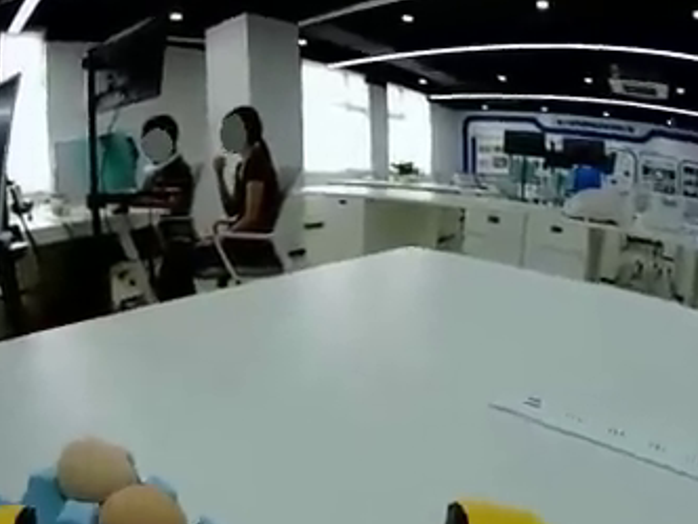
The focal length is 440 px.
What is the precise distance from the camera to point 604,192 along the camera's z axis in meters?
2.399

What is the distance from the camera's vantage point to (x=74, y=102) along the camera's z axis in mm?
3674

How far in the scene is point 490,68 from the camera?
5923 mm

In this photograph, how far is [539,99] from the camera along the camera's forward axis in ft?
20.107

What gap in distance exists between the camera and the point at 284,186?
218.9 cm

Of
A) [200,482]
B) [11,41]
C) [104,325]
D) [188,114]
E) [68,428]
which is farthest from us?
[188,114]

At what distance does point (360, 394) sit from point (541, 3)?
4.296m

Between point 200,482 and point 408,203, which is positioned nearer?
point 200,482

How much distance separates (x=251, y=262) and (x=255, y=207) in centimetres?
26.7

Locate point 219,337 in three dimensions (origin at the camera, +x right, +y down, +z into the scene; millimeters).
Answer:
(-142, 84, 472)

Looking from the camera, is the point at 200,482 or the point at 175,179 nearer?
the point at 200,482

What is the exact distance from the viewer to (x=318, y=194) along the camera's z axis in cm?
347.4

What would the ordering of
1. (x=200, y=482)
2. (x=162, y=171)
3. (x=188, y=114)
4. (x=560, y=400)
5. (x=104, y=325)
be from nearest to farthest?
(x=200, y=482) < (x=560, y=400) < (x=104, y=325) < (x=162, y=171) < (x=188, y=114)

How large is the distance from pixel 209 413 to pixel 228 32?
4.485 m

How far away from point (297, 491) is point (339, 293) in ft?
1.420

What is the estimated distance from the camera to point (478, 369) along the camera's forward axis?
1.390 feet

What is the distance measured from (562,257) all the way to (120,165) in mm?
2240

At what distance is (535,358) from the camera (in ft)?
1.484

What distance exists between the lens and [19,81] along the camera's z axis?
18.27 inches

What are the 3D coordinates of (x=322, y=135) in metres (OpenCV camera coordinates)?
(-0.293, -1.650, 5.675)

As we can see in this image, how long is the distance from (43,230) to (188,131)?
3.424m

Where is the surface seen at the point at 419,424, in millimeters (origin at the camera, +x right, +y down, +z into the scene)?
(58, 121, 323)

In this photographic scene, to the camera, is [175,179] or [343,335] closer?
[343,335]
